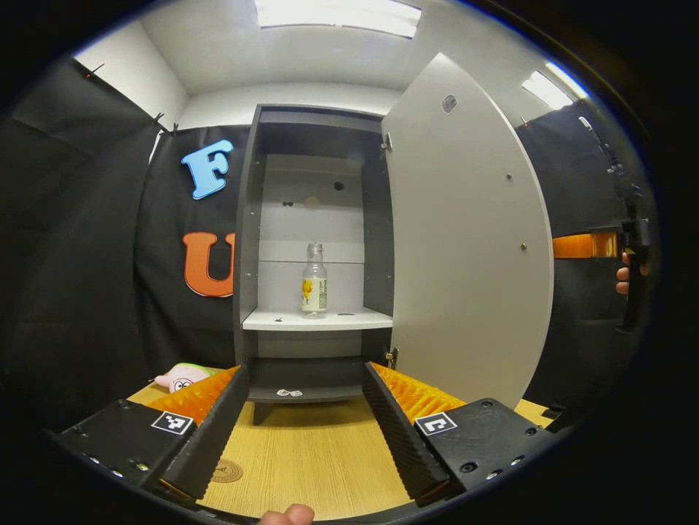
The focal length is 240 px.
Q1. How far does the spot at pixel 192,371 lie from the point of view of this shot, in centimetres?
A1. 49.6 cm

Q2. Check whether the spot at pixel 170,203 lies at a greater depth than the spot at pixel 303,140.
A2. yes

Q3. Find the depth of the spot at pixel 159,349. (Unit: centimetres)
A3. 71.3 cm

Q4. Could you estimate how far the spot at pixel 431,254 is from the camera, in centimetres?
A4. 39.6 cm

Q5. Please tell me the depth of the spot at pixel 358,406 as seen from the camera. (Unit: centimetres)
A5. 55.6 cm

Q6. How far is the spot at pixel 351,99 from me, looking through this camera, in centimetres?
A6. 129.6 cm

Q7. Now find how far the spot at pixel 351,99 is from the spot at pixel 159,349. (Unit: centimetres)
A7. 207.3 cm

